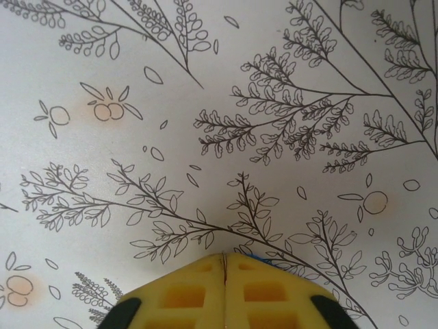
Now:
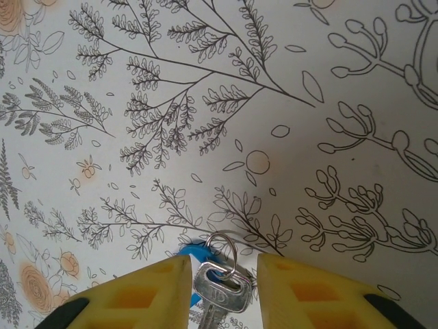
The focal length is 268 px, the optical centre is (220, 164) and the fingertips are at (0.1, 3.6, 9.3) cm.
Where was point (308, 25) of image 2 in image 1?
out of view
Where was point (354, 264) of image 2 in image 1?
[394, 300]
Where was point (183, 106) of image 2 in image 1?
[336, 110]
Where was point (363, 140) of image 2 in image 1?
out of view
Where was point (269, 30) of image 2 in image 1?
out of view
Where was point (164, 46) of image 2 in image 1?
[358, 24]
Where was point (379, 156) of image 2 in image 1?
out of view
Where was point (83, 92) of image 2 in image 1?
out of view
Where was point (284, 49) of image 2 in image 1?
out of view
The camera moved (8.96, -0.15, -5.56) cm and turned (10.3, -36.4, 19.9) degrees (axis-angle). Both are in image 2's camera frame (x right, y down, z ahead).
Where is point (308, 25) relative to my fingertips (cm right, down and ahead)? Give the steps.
In image 1: out of view, so can't triangulate
Depth by eye ≈ 8.1 cm
Right of the camera = (x − centre x) × depth ÷ focal length = (308 − 220) × 8.1 ÷ 268 = 2.7 cm
Down from the camera = (y − centre y) × depth ÷ focal length = (25 − 164) × 8.1 ÷ 268 = -4.2 cm
From the fingertips = (right, down, depth) − fingertips = (2.7, -4.2, 8.1) − (0.1, 3.6, 9.3) = (2.6, -7.8, -1.2) cm
Between the fingers? no
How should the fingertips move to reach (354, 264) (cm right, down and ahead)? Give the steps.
In image 1: (394, 300)
Lens distortion: small
Corrected for the turn = (394, 300) rotated by (-10.3, 36.4, -19.9) degrees = (1318, 422)
Shift in x = 1318 − 354 = 964 px
Pixels from centre = 1318 − 220 = 1098 px
Depth = (focal length × move right − pixels from centre × move ahead) ÷ shift = (268 × 8.96 − 1098 × (-5.56)) ÷ 964 = (2401.28 − (-6104.88)) ÷ 964 = 8506.16 ÷ 964 = 8.8 cm
Right of the camera = (x − centre x) × depth ÷ focal length = (354 − 220) × 8.8 ÷ 268 = 4.4 cm
Down from the camera = (y − centre y) × depth ÷ focal length = (264 − 164) × 8.8 ÷ 268 = 3.3 cm
From the fingertips = (right, down, depth) − fingertips = (4.4, 3.3, 8.8) − (0.1, 3.6, 9.3) = (4.3, -0.3, -0.5) cm
Between the fingers? maybe
